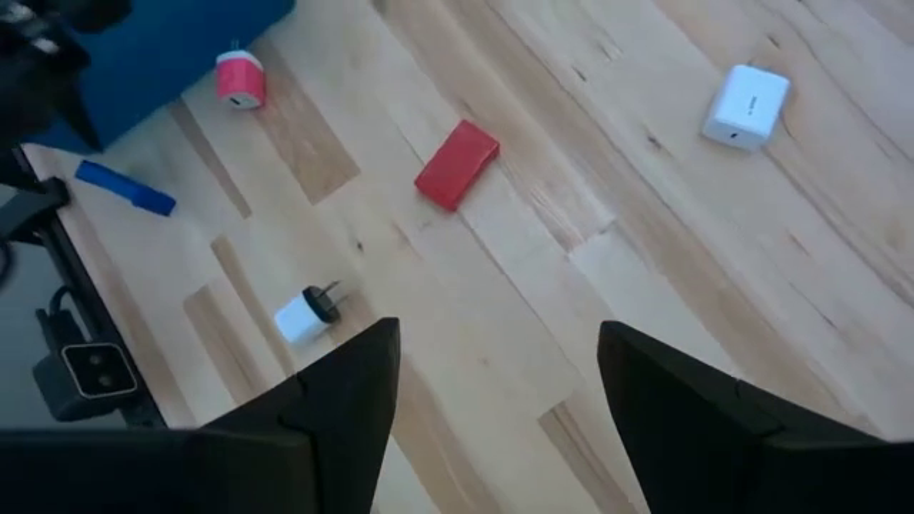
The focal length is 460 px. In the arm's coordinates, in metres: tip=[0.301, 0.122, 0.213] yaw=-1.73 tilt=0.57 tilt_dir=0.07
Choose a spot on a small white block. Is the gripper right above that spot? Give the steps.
Small white block: at (750, 99)
Going straight down, the gripper lands at: (518, 345)
Gap right in the picture ≈ 0.160 m
Gap up in the picture ≈ 0.164 m
Picture right, in the arm's axes = (cos(yaw), sin(yaw)) = (cos(-1.73), sin(-1.73)) = (-0.159, -0.987)
Picture up, in the arm's axes = (-sin(yaw), cos(yaw)) = (0.987, -0.159)
Move = gap right × picture right + gap up × picture up = 0.160 × (-0.159, -0.987) + 0.164 × (0.987, -0.159) = (0.136, -0.184) m
New position = tip + move = (0.301, 0.122) + (0.136, -0.184) = (0.437, -0.062) m
Distance to move = √(0.136² + (-0.184)²) = 0.229 m
Lined up (within 0.02 m)? 0.229 ≥ 0.02, so no
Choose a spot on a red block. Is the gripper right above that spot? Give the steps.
Red block: at (467, 150)
Going straight down, the gripper lands at: (518, 345)
Gap right in the picture ≈ -0.034 m
Gap up in the picture ≈ 0.140 m
Picture right, in the arm's axes = (cos(yaw), sin(yaw)) = (cos(-1.73), sin(-1.73)) = (-0.159, -0.987)
Picture up, in the arm's axes = (-sin(yaw), cos(yaw)) = (0.987, -0.159)
Move = gap right × picture right + gap up × picture up = -0.034 × (-0.159, -0.987) + 0.140 × (0.987, -0.159) = (0.144, 0.011) m
New position = tip + move = (0.301, 0.122) + (0.144, 0.011) = (0.445, 0.133) m
Distance to move = √(0.144² + 0.011²) = 0.144 m
Lined up (within 0.02 m)? 0.144 ≥ 0.02, so no
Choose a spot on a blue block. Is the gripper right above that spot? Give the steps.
Blue block: at (147, 199)
Going straight down, the gripper lands at: (518, 345)
Gap right in the picture ≈ -0.282 m
Gap up in the picture ≈ 0.109 m
Picture right, in the arm's axes = (cos(yaw), sin(yaw)) = (cos(-1.73), sin(-1.73)) = (-0.159, -0.987)
Picture up, in the arm's axes = (-sin(yaw), cos(yaw)) = (0.987, -0.159)
Move = gap right × picture right + gap up × picture up = -0.282 × (-0.159, -0.987) + 0.109 × (0.987, -0.159) = (0.152, 0.261) m
New position = tip + move = (0.301, 0.122) + (0.152, 0.261) = (0.453, 0.383) m
Distance to move = √(0.152² + 0.261²) = 0.302 m
Lined up (within 0.02 m)? 0.302 ≥ 0.02, so no
